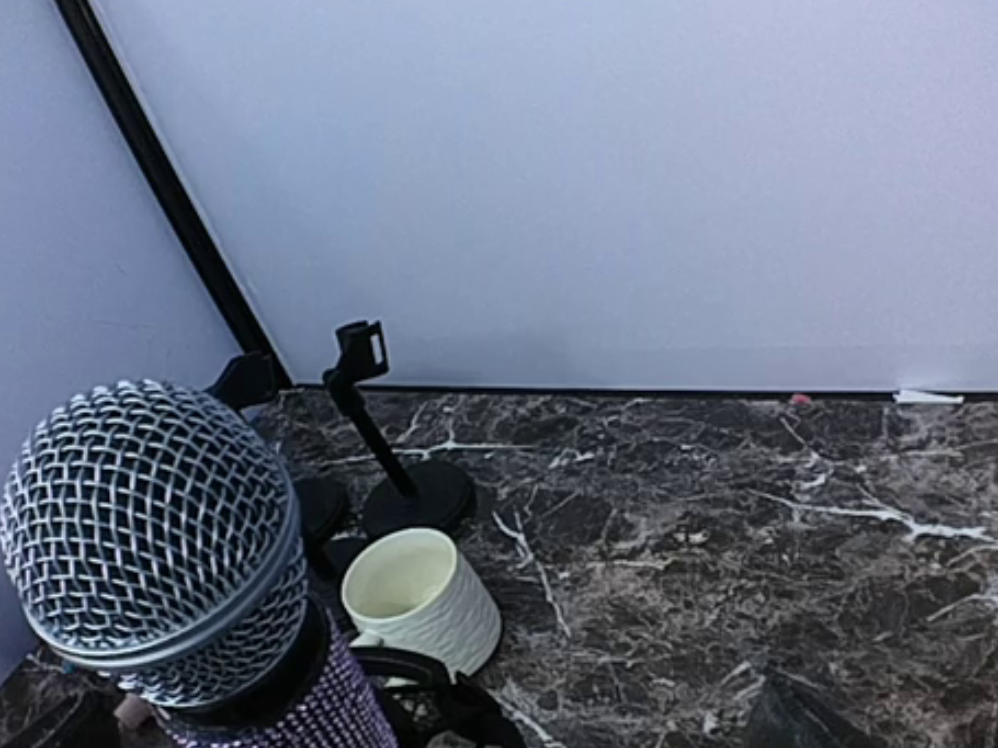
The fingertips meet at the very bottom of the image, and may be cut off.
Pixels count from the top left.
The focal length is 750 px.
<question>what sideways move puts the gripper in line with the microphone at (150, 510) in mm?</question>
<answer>My estimate is 45 mm to the left.</answer>
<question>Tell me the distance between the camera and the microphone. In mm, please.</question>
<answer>About 112 mm.</answer>
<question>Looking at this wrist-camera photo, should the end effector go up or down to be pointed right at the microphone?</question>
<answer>Move the hand up.</answer>
